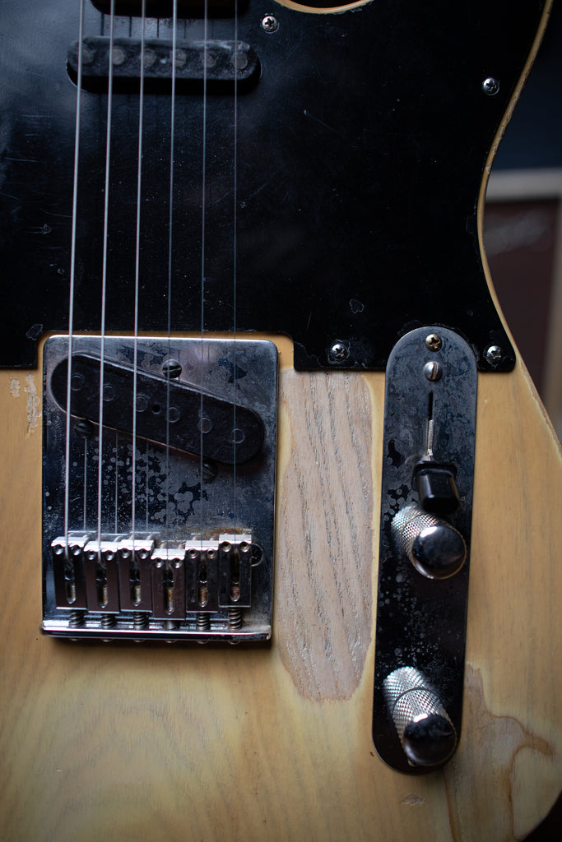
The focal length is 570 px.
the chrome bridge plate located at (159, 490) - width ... 7 centimeters
